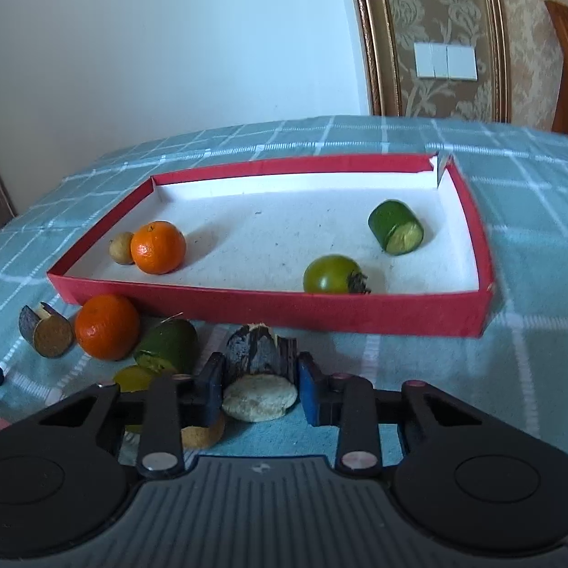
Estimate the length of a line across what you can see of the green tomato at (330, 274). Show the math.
Real span ≈ 3.3 cm
Endpoints: (304, 274), (363, 274)
Span in the image = 363 - 304 = 59 px
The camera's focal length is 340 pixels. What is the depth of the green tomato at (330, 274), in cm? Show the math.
Distance from the camera = focal length × real span / span in the image = 340 × 3.3 / 59 = 19.0 cm
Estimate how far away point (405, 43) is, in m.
0.59
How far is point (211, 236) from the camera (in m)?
0.29
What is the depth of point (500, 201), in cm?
25.5
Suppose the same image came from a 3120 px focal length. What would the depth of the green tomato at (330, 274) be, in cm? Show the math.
Distance from the camera = focal length × real span / span in the image = 3120 × 3.3 / 59 = 174.5 cm
